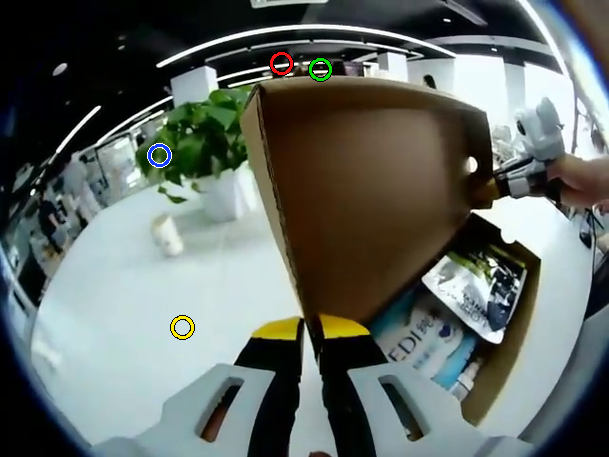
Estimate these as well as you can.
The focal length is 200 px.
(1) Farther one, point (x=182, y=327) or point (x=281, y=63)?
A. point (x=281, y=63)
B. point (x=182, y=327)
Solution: A. point (x=281, y=63)
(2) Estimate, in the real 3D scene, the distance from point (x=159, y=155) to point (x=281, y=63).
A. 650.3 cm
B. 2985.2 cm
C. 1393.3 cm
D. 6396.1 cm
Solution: A. 650.3 cm
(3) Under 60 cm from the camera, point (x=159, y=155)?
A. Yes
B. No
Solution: A. Yes
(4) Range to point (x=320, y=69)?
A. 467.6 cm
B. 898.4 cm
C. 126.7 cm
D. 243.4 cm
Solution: A. 467.6 cm
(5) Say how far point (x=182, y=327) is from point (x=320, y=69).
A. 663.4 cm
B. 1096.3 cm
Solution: A. 663.4 cm
